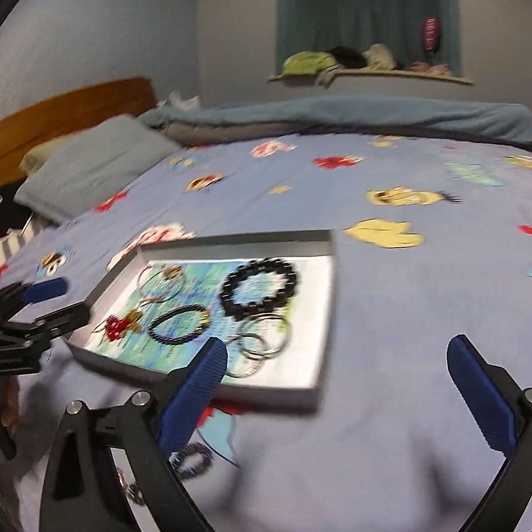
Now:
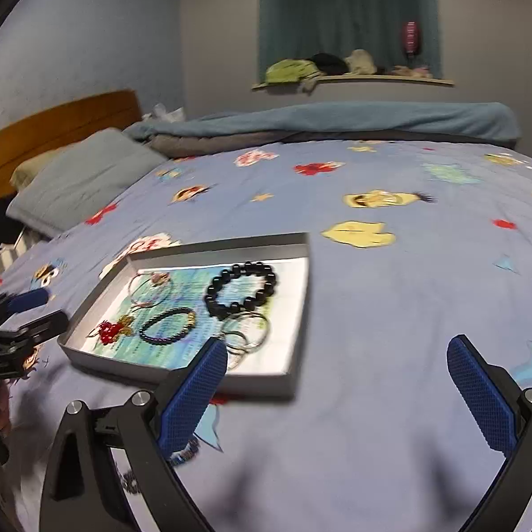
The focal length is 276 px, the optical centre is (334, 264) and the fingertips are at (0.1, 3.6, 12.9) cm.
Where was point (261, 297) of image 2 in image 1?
[281, 298]
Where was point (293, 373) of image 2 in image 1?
[318, 385]
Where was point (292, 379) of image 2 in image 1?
[316, 391]
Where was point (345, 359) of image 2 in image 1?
[373, 372]
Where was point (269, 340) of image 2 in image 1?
[290, 346]
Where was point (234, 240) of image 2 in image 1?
[252, 234]
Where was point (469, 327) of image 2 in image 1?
[497, 339]
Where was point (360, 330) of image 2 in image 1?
[390, 340]
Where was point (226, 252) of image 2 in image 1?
[243, 246]
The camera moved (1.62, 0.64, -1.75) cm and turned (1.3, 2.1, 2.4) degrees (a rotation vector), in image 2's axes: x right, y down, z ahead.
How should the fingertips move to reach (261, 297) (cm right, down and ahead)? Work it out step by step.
In image 1: (281, 298)
Lens distortion: too large to triangulate
Estimated depth ≈ 27.1 cm
Right of the camera ≈ -7.4 cm
Down from the camera ≈ 3.4 cm
From the fingertips = (right, down, depth) - fingertips = (-7.4, 3.4, 27.1) - (0.1, 3.6, 12.9) = (-7.5, -0.2, 14.2) cm
Is that point where the fingertips would close? no
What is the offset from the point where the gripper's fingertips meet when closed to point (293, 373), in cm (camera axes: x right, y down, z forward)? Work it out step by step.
In image 1: (318, 385)
Lens distortion: small
Corrected for the turn = (318, 385) rotated by (-1.3, -2.1, -2.4) degrees = (313, 394)
Shift in y = 394 - 373 = 21 px
Pixels from centre = 394 - 264 = 130 px
Depth = (focal length * move down - pixels from centre * move ahead) / shift = (276 * 0.64 - 130 * (-1.75)) / 21 = (176.64 - (-227.5)) / 21 = 404.14 / 21 = 19.2 cm
Right of the camera ≈ -3.0 cm
Down from the camera ≈ 8.1 cm
From the fingertips = (right, down, depth) - fingertips = (-3.0, 8.1, 19.2) - (0.1, 3.6, 12.9) = (-3.1, 4.5, 6.3) cm
Is that point where the fingertips would close? no
